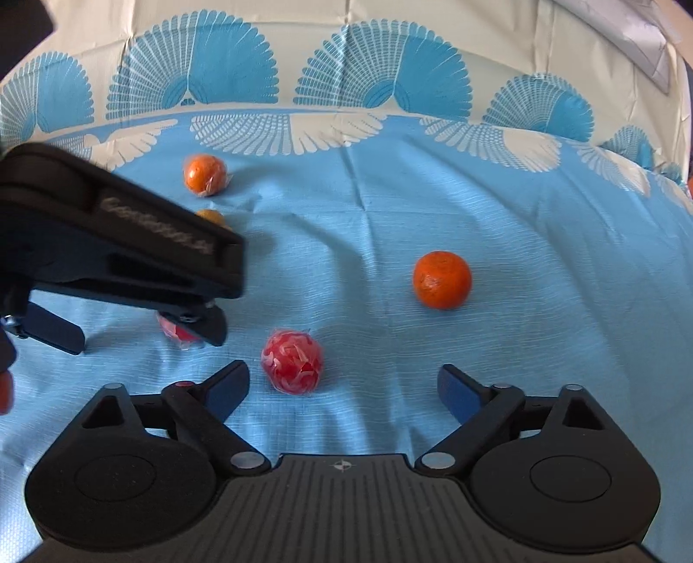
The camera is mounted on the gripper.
### What's the z-distance of the orange located at (442, 279) from the camera?
18 cm

### What's the z-distance of the patterned cloth located at (390, 182) from the camera?
29 cm

### What's the z-distance of the point at (280, 122) from the camera?
38 cm

### What's the z-distance of the point at (491, 266) from the camera?
23 cm

### What's the z-distance of the point at (577, 187) from the camera?
34 cm

